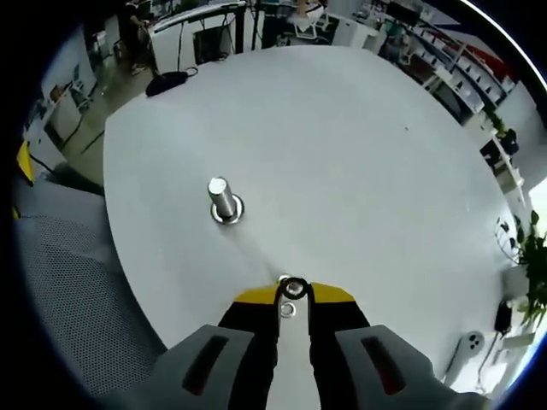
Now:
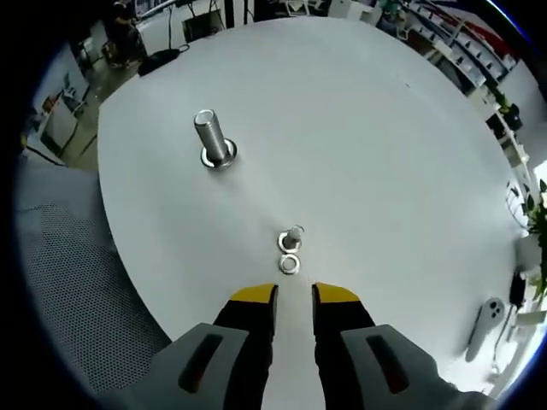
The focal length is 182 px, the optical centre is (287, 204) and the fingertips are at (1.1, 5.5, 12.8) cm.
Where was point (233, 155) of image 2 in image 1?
[241, 213]
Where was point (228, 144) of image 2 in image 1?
[237, 201]
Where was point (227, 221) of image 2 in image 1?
[235, 270]
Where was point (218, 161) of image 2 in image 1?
[227, 217]
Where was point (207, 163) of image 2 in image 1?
[216, 217]
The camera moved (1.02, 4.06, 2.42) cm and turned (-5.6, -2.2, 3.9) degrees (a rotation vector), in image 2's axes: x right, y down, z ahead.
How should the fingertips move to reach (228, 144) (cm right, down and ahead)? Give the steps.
Same point in image 1: (237, 201)
Lens distortion: too large to triangulate
Depth ≈ 16.5 cm
Right of the camera ≈ -5.8 cm
Down from the camera ≈ -5.9 cm
Offset = (right, down, depth) − fingertips = (-5.8, -5.9, 16.5) − (1.1, 5.5, 12.8) = (-6.9, -11.4, 3.7) cm
Between the fingers? no
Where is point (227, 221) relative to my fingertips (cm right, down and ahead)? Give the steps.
Same point in image 1: (235, 270)
Lens distortion: too large to triangulate
Depth ≈ 15.9 cm
Right of the camera ≈ -5.5 cm
Down from the camera ≈ 1.5 cm
Offset = (right, down, depth) − fingertips = (-5.5, 1.5, 15.9) − (1.1, 5.5, 12.8) = (-6.6, -4.0, 3.1) cm
Between the fingers? no
